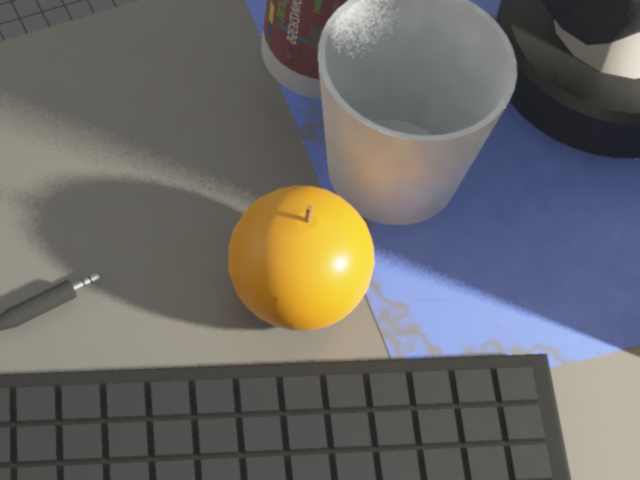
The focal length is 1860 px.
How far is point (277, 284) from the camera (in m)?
0.80
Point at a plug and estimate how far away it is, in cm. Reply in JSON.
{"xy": [43, 302], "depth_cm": 82.5}
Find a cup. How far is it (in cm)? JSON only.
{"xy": [413, 93], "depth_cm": 89.3}
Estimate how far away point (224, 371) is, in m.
0.81
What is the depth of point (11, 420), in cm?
78.5
